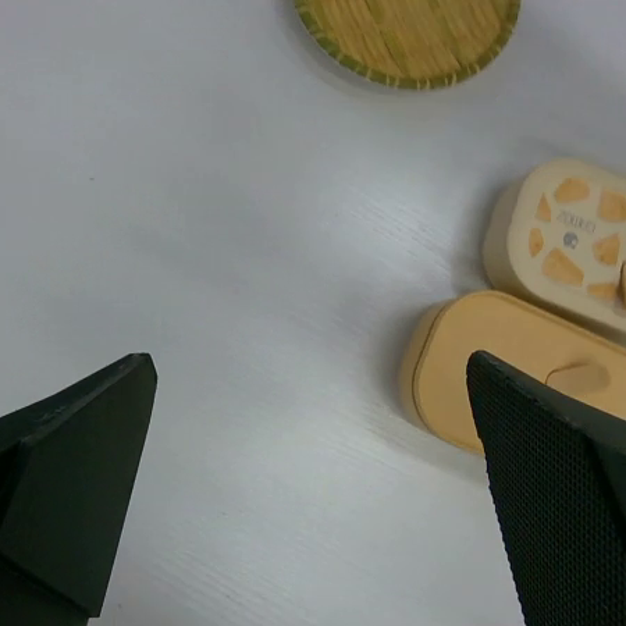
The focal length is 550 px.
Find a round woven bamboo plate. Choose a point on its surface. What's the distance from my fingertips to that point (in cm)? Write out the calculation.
Where the fingertips would meet: at (305, 365), depth ≈ 14.9 cm
Round woven bamboo plate: at (411, 24), depth ≈ 40.5 cm
Forward = object depth - fingertip depth = 40.5 - 14.9 = 25.6 cm
Right of the fingertips ≈ 8.1 cm
Down from the fingertips ≈ -22.3 cm
Distance = √(forward² + right² + down²) = √(25.6² + 8.1² + (-22.3)²) = 34.9 cm
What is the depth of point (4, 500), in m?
0.079
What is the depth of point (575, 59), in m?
0.432
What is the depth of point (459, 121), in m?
0.412
